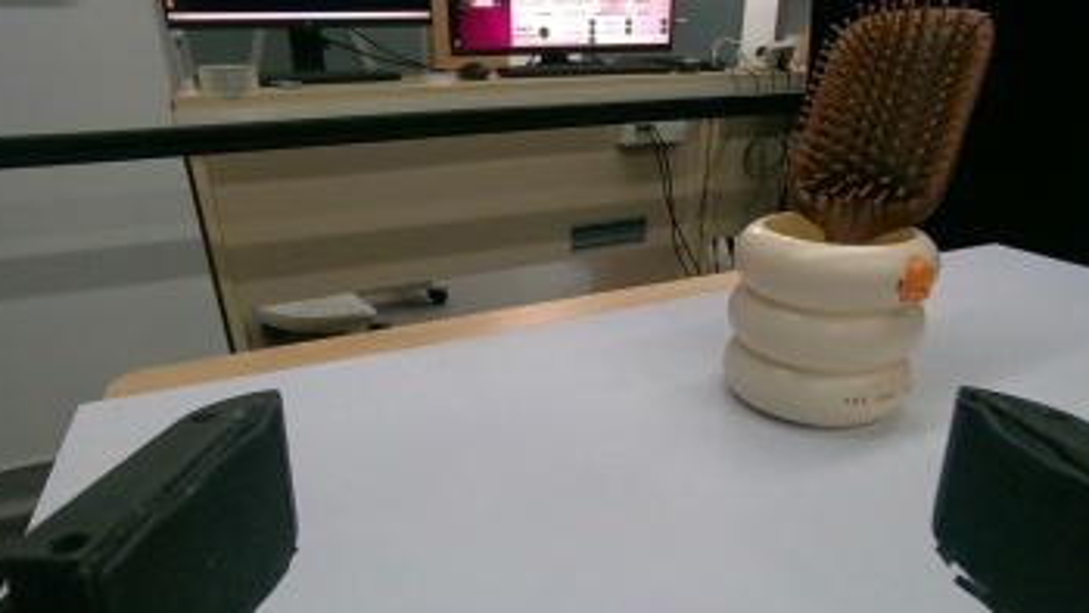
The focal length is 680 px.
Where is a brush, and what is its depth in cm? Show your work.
Pixel: (903, 66)
Edge pixels: (810, 96), (961, 145)
Size in pixels = sqrt((961 - 810)**2 + (145 - 96)**2) = 159 px
True size ~ 8.0 cm
Depth = focal length * true size / size in pixels = 680 * 8.0 / 159 = 34.2 cm
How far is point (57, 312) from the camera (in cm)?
122.8
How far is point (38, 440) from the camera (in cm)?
129.8
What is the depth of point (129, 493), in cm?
6.4
